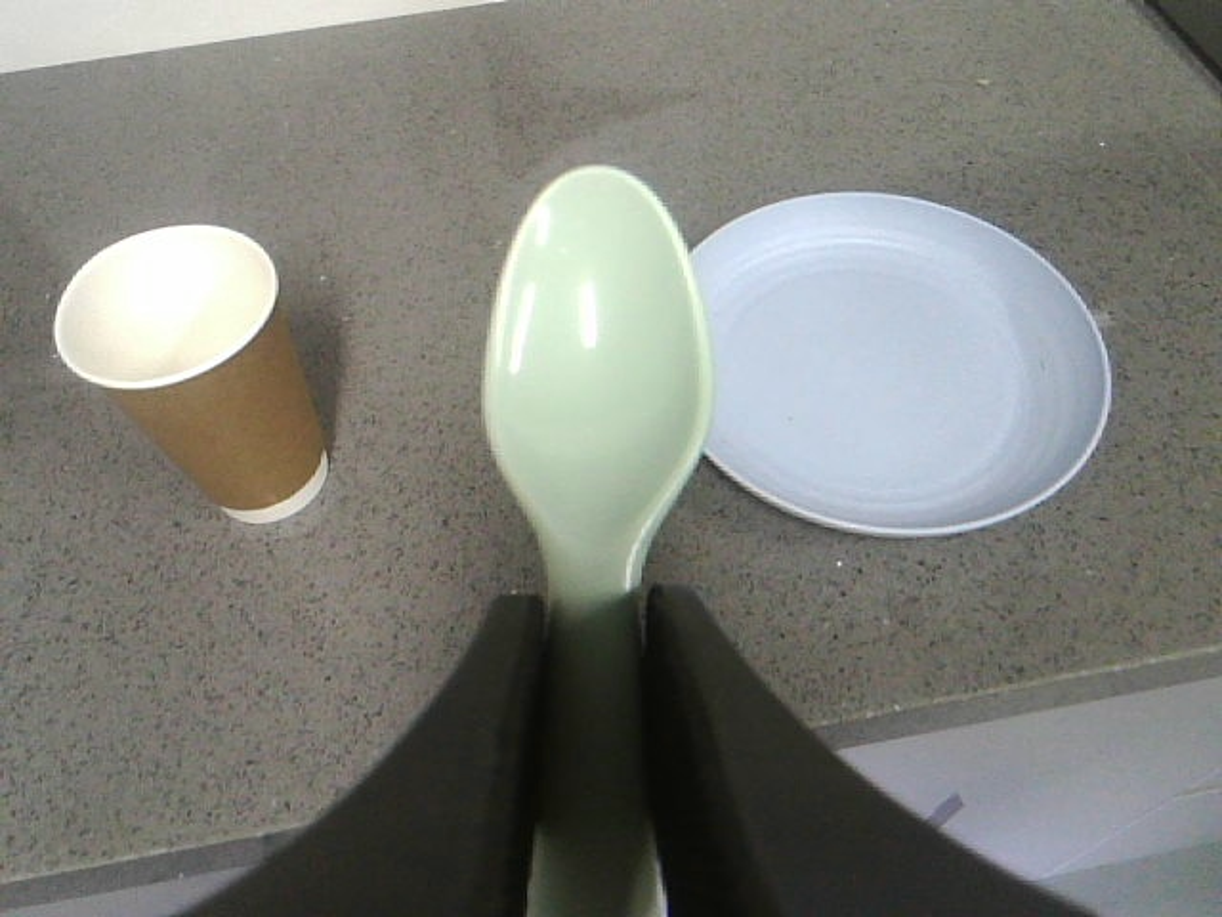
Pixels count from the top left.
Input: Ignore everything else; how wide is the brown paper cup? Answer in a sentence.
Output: The width across the brown paper cup works out to 0.080m.
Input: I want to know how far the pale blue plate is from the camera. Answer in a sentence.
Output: The pale blue plate appears at a camera distance of 0.495m.
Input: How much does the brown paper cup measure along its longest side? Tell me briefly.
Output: Tip to tip, the brown paper cup measures about 0.137m.
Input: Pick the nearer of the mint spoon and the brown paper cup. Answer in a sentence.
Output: Checking the mint spoon against the brown paper cup, the one with less depth is the mint spoon.
